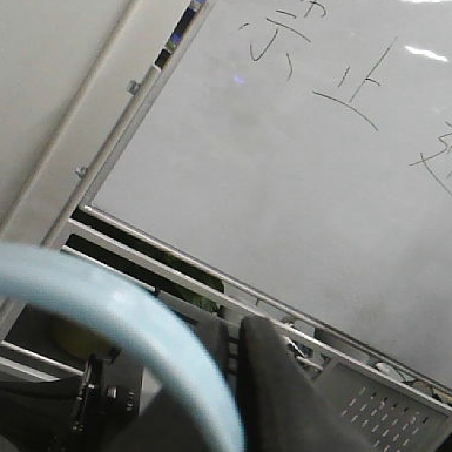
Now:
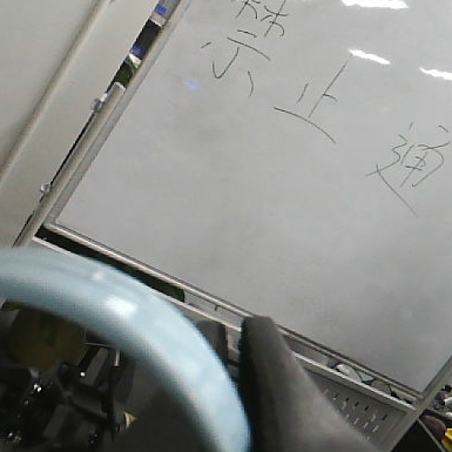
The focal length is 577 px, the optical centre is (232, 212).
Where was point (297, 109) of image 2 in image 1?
[337, 94]
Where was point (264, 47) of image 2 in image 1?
[304, 28]
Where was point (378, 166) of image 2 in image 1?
[423, 155]
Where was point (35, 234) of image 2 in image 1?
[71, 216]
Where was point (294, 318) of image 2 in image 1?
[331, 313]
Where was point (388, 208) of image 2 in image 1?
[433, 200]
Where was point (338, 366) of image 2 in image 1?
[378, 365]
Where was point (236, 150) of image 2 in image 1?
[273, 136]
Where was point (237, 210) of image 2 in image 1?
[273, 198]
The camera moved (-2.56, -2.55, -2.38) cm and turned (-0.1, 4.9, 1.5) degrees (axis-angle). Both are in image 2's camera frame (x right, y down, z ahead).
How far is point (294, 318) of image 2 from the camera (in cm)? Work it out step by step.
In image 1: (331, 313)
Lens distortion: small
Without the rotation = (331, 313) rotated by (0.1, -4.9, -1.5) degrees = (283, 309)
Parallax in x = 283 - 294 = -11 px
Pixels from centre = 283 - 232 = 51 px
Depth = (focal length * move right - pixels from centre * move ahead) / parallax = (577 * (-2.56) - 51 * (-2.38)) / (-11) = (-1477.12 - (-121.38)) / (-11) = -1355.74 / (-11) = 123.2 cm
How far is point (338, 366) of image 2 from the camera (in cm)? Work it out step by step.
In image 1: (378, 365)
Lens distortion: small
Without the rotation = (378, 365) rotated by (0.1, -4.9, -1.5) degrees = (330, 358)
Parallax in x = 330 - 338 = -8 px, too small to triangulate
Depth ≈ 129.6 cm
